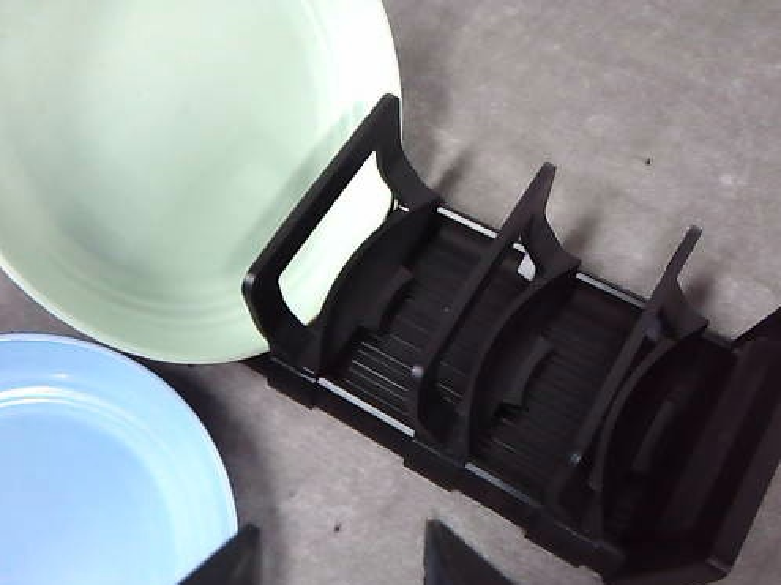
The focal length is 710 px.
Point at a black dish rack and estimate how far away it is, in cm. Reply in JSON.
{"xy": [576, 402], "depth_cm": 30.6}
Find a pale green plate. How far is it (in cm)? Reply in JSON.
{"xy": [125, 145], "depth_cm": 27.4}
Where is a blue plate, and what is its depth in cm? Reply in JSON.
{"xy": [27, 488], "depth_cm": 30.5}
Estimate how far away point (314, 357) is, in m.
0.297
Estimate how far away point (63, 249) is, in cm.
25.2
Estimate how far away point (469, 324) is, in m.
0.321
